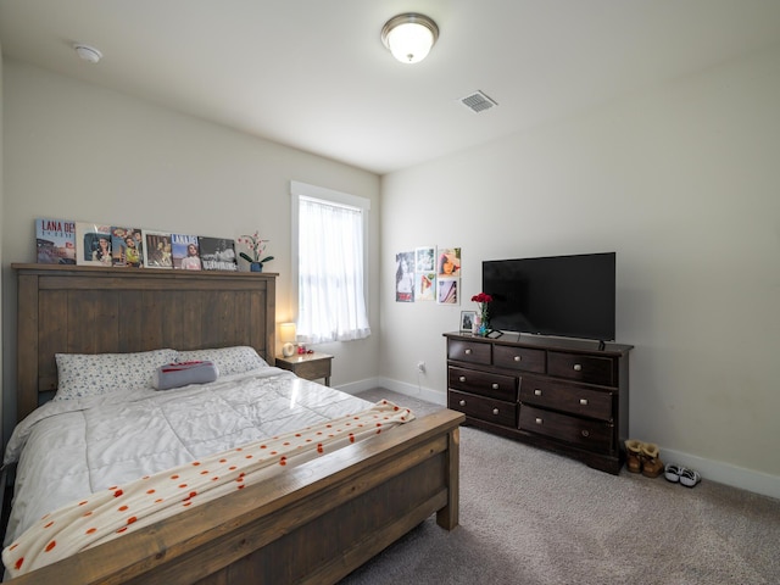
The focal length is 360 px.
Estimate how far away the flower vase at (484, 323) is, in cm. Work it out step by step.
Edges: (484, 310), (484, 337)
Real span ≈ 24.3 cm
Span in the image = 337 - 310 = 27 px
Depth = focal length · real span / span in the image = 360 · 24.3 / 27 = 324.0 cm
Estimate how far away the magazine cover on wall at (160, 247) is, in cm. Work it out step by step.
Edges: (158, 232), (158, 268)
Real span ≈ 29.3 cm
Span in the image = 268 - 232 = 36 px
Depth = focal length · real span / span in the image = 360 · 29.3 / 36 = 293.0 cm
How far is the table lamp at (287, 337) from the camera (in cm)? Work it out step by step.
Edges: (287, 321), (288, 357)
Real span ≈ 35.8 cm
Span in the image = √((288 - 287)² + (357 - 321)²) = 36 px
Depth = focal length · real span / span in the image = 360 · 35.8 / 36 = 358.0 cm
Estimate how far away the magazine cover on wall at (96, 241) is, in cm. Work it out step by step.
Edges: (94, 224), (94, 265)
Real span ≈ 30.6 cm
Span in the image = 265 - 224 = 41 px
Depth = focal length · real span / span in the image = 360 · 30.6 / 41 = 268.7 cm
